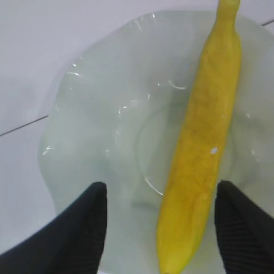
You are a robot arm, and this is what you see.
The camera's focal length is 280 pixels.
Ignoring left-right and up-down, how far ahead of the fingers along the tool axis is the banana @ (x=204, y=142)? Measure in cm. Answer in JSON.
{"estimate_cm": 8.8}
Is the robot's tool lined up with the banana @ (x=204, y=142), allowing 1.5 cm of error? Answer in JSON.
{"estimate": false}
